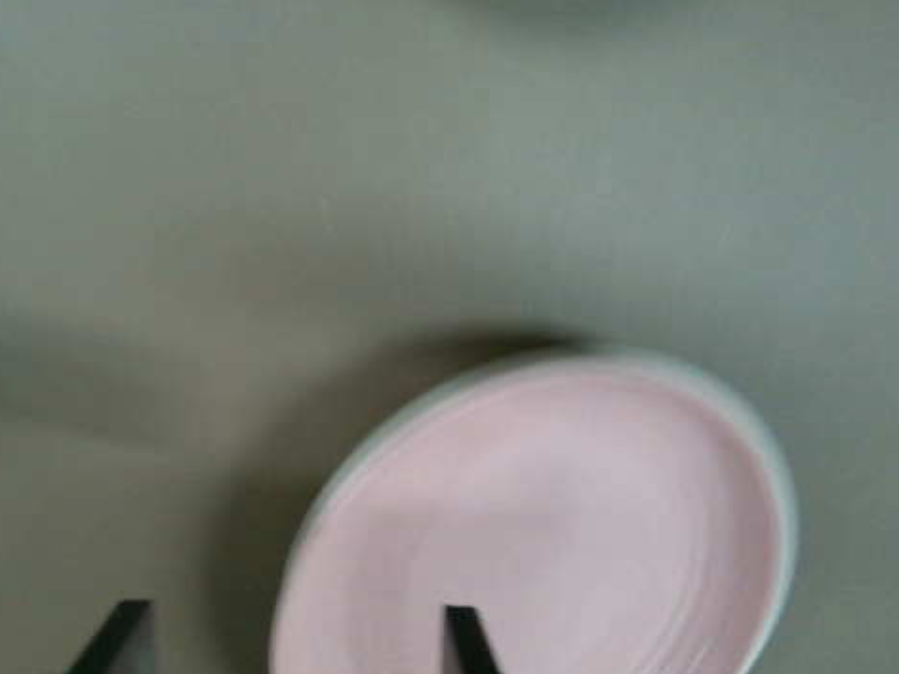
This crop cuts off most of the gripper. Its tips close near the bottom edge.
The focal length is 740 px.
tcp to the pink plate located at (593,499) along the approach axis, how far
100 mm.

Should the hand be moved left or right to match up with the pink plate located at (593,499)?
Right.

